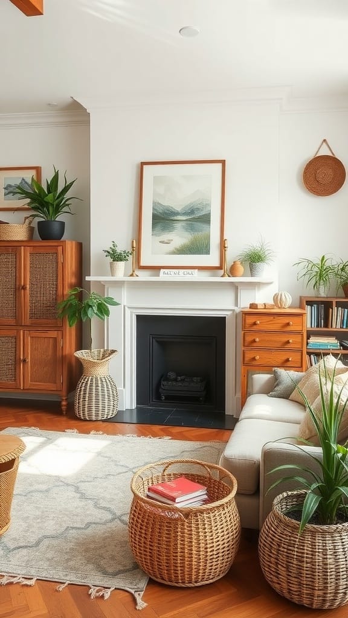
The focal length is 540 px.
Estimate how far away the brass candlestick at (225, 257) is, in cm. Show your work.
Edge pixels: (226, 239), (225, 277)
Physical size ≈ 32.9 cm
Apparent size = sqrt((226 - 225)^2 + (277 - 239)^2) = 38 px
Depth = focal length * physical size / apparent size = 540 * 32.9 / 38 = 467.5 cm
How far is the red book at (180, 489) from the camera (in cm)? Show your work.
Edge pixels: (149, 495), (202, 485)
Physical size ≈ 23.0 cm
Apparent size = sqrt((202 - 149)^2 + (495 - 485)^2) = 54 px
Depth = focal length * physical size / apparent size = 540 * 23.0 / 54 = 230.0 cm
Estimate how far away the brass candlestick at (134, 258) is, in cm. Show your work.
Edge pixels: (132, 240), (134, 277)
Physical size ≈ 33.5 cm
Apparent size = sqrt((134 - 132)^2 + (277 - 240)^2) = 37 px
Depth = focal length * physical size / apparent size = 540 * 33.5 / 37 = 488.9 cm
